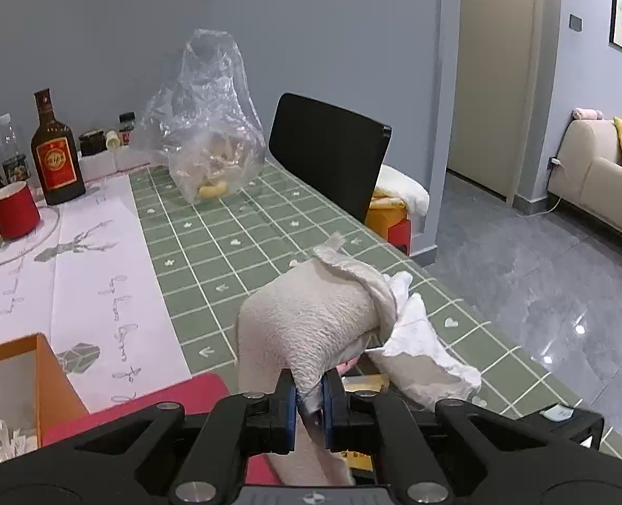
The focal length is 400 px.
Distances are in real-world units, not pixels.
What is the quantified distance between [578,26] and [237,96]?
2.184 meters

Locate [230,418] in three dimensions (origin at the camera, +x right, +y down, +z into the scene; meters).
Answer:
(-0.019, 0.039, 0.086)

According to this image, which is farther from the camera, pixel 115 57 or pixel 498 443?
pixel 115 57

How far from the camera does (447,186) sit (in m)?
2.494

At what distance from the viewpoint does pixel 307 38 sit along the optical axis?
38.82 inches

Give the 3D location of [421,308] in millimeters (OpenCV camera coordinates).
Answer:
(101, 51, 350)

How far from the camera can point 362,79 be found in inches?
44.92

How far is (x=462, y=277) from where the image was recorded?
1.655m

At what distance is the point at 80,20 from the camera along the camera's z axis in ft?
2.203

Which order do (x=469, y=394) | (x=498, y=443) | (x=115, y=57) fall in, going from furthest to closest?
(x=115, y=57), (x=469, y=394), (x=498, y=443)

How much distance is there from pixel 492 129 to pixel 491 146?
0.385 ft

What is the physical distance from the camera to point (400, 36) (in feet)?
3.686

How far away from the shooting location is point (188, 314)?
1.379ft

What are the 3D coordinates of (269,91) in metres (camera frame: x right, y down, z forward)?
(-0.112, -0.441, 1.013)

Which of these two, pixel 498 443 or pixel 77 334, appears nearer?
pixel 498 443

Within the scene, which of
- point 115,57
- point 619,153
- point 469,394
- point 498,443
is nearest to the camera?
point 498,443

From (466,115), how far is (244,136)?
2.265m

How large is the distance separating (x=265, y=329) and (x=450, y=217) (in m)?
2.155

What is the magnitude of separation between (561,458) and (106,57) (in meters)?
1.003

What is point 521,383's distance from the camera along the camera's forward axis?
1.054 ft

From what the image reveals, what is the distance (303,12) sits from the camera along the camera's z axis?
0.938m

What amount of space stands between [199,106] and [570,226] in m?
2.286

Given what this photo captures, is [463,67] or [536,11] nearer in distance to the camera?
[536,11]
